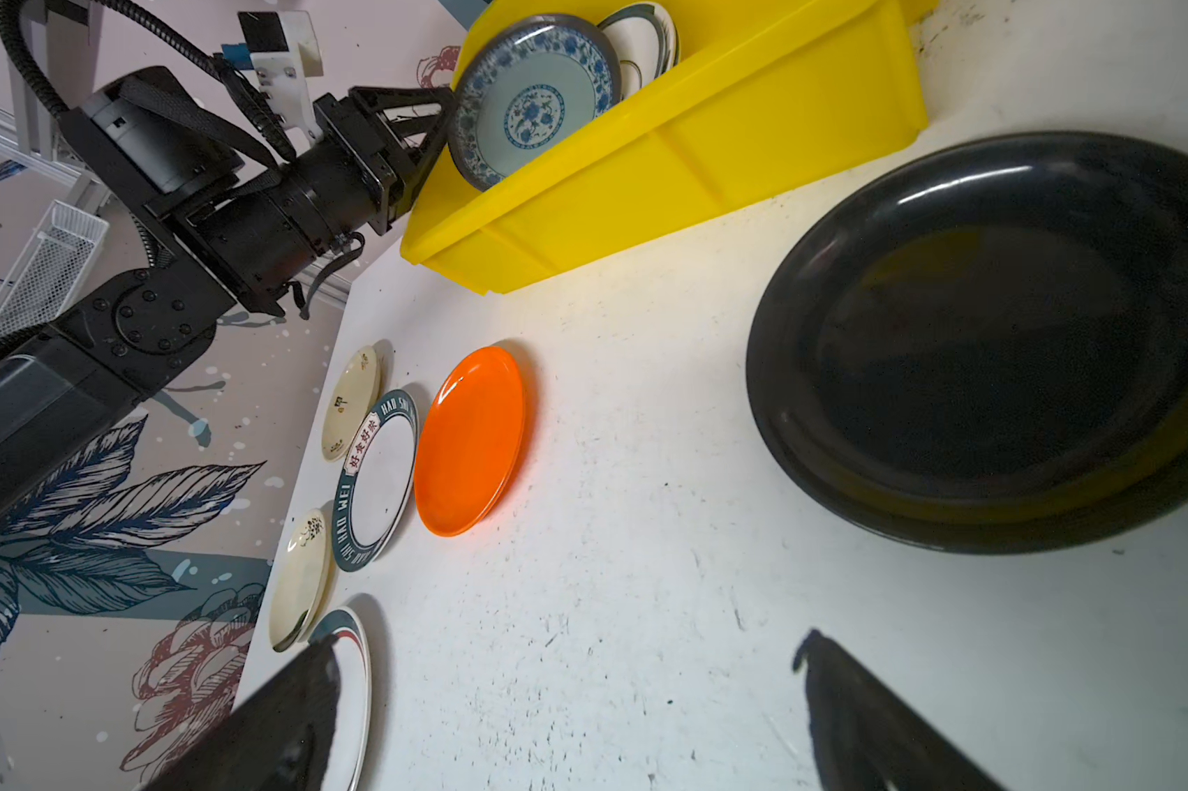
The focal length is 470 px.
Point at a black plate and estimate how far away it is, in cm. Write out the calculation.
Position in the image: (1007, 344)
Endpoints: (995, 136), (995, 553)
Apparent span = 553 - 136 = 417 px
Actual span ≈ 14.5 cm
Distance from the camera = focal length × actual span / apparent span = 470 × 14.5 / 417 = 16.3 cm
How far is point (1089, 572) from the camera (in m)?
0.145
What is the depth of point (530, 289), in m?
0.424
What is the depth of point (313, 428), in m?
0.764
